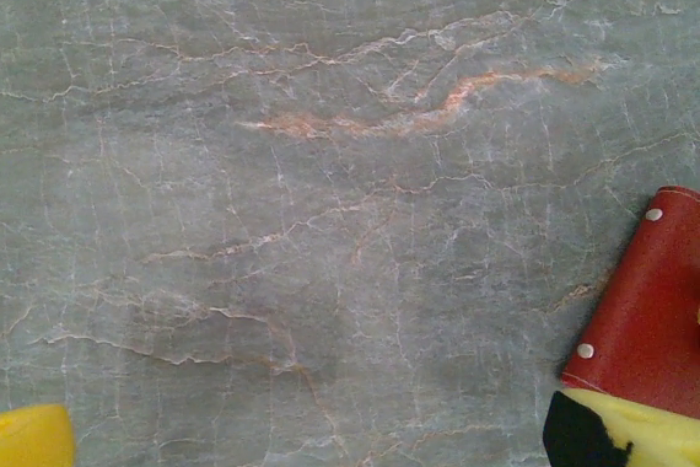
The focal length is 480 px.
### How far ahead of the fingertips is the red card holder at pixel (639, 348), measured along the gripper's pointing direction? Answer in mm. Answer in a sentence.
Along where the gripper points, the separation between its tips and the red card holder at pixel (639, 348) is 100 mm.

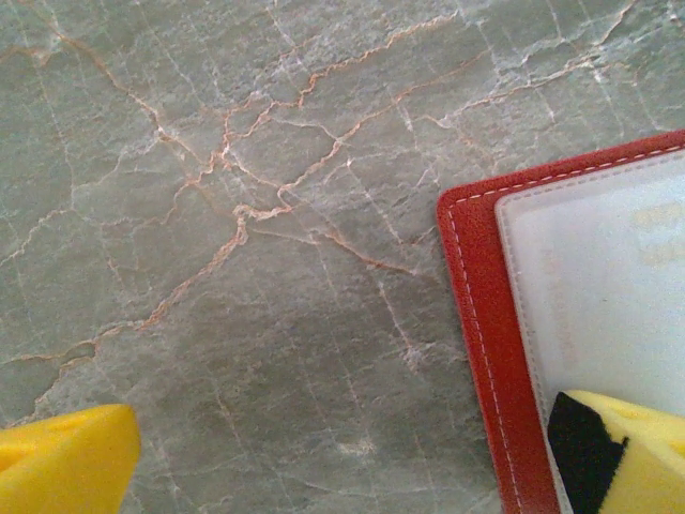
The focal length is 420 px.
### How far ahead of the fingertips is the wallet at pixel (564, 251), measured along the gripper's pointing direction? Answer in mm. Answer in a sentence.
Along where the gripper points, the separation between its tips and the wallet at pixel (564, 251) is 13 mm.

